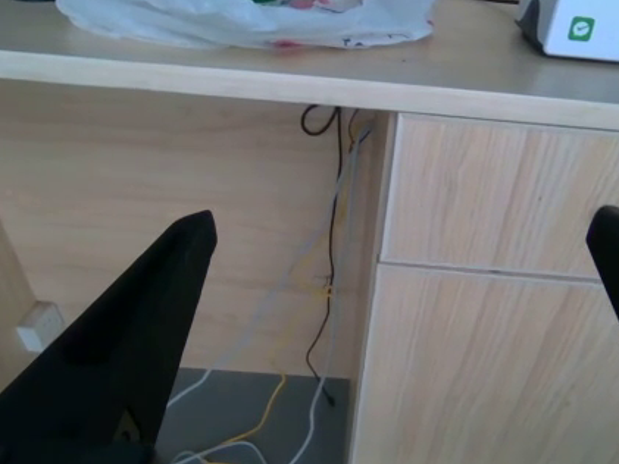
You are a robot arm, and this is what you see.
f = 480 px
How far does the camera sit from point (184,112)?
about 821 millimetres
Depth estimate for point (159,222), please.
about 958 millimetres
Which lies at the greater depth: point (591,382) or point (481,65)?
point (591,382)
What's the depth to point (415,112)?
about 323 millimetres
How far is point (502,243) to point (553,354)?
about 142 millimetres
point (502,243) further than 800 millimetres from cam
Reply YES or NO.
NO
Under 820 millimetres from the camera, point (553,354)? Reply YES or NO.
YES
